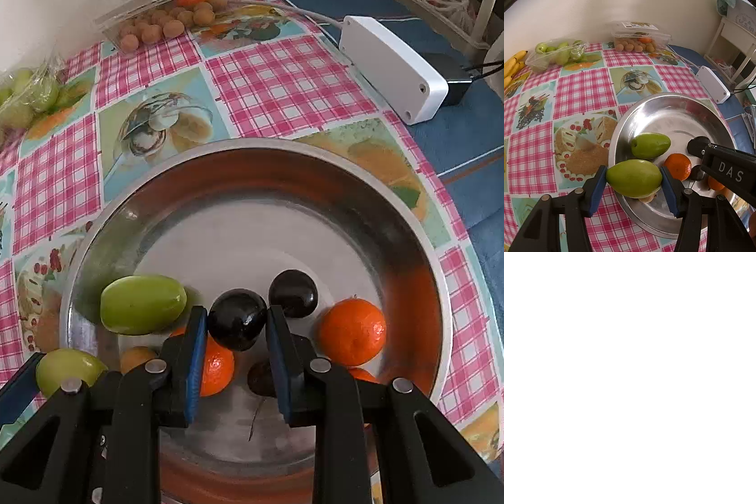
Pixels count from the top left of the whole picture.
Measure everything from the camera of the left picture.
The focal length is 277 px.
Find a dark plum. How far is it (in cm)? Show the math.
Location: (293, 293)
Opposite edges: (274, 278), (314, 310)
Span in the image = √((314 - 274)² + (310 - 278)²) = 51 px
Actual span ≈ 2.8 cm
Depth = focal length · actual span / span in the image = 277 · 2.8 / 51 = 15.2 cm
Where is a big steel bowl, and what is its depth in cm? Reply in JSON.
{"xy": [325, 159], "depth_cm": 14.9}
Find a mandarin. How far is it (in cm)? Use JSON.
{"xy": [353, 330], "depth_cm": 12.2}
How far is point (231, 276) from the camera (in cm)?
17.2
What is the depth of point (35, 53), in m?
0.272
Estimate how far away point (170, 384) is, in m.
0.074
